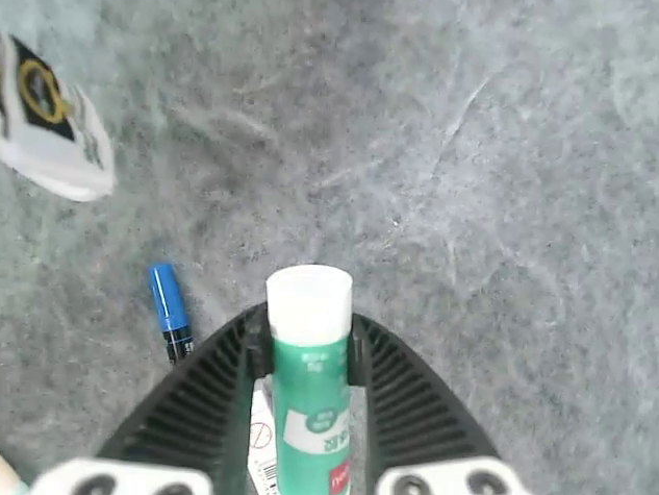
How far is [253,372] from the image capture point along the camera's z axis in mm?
113

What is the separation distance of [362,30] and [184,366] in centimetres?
16.0

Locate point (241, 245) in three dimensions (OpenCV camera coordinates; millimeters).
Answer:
(-37, -1, 196)

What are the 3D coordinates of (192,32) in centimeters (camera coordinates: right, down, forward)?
(-5.6, -8.8, 19.3)

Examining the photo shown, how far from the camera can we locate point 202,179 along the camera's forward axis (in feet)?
0.64

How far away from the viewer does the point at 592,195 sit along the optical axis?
0.701ft

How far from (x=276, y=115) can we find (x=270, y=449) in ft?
0.46

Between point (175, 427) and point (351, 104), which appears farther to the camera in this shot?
point (351, 104)

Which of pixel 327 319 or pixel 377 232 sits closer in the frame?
pixel 327 319

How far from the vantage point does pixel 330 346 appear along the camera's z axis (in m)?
0.12

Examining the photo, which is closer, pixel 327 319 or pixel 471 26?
pixel 327 319

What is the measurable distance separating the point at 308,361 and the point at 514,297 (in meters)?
0.13

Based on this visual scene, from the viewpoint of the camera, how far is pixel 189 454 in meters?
0.08

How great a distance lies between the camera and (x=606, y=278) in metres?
0.21

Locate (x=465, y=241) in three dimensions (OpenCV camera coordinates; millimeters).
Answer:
(59, -3, 207)

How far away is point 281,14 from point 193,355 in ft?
0.50

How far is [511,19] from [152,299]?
195mm

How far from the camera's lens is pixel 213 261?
19.5cm

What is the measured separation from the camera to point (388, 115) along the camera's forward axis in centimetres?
20.2

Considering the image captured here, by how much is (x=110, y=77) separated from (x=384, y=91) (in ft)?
0.37

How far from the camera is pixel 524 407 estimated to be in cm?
21.1
